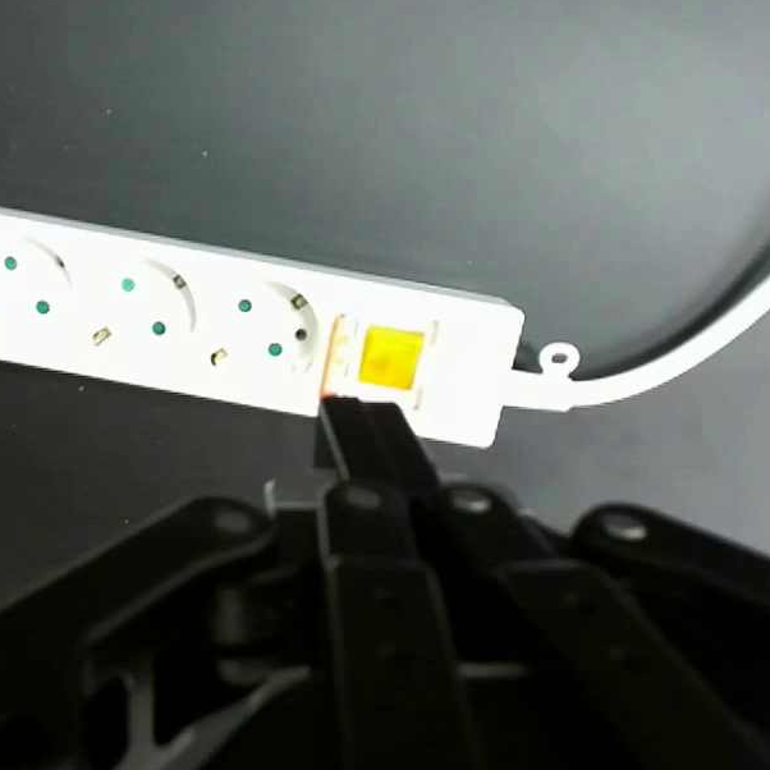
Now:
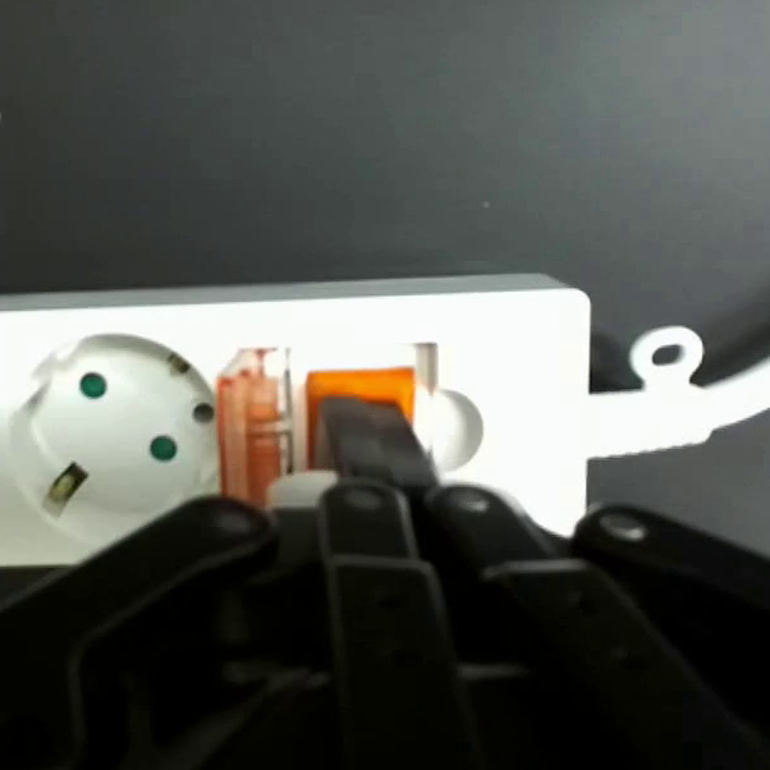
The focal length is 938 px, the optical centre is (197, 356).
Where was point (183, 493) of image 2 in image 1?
[288, 369]
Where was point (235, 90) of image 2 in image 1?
[363, 157]
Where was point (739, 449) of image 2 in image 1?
[587, 419]
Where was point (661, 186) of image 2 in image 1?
[580, 265]
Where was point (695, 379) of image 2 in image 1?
[571, 375]
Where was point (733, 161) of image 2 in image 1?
[620, 261]
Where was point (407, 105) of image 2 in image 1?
[454, 188]
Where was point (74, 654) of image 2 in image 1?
on the gripper
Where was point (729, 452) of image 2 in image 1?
[581, 420]
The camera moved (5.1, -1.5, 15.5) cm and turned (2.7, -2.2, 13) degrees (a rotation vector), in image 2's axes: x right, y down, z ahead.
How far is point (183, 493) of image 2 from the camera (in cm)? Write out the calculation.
In image 1: (288, 369)
Lens distortion: small
With the camera's turn undone = (288, 369) rotated by (-2.7, 2.2, -13) degrees = (330, 388)
Shift in x = 330 − 183 = 147 px
Pixels from centre = 330 − 197 = 133 px
Depth = (focal length × move right − pixels from centre × move ahead) / shift = (938 × 5.1 − 133 × 15.5) / 147 = (4783.8 − 2061.5) / 147 = 2722.3 / 147 = 18.5 cm
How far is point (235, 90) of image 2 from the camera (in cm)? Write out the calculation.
In image 1: (363, 157)
Lens distortion: small
With the camera's turn undone = (363, 157) rotated by (-2.7, 2.2, -13) degrees = (354, 165)
Shift in x = 354 − 235 = 119 px
Pixels from centre = 354 − 197 = 157 px
Depth = (focal length × move right − pixels from centre × move ahead) / shift = (938 × 5.1 − 157 × 15.5) / 119 = (4783.8 − 2433.5) / 119 = 2350.3 / 119 = 19.8 cm
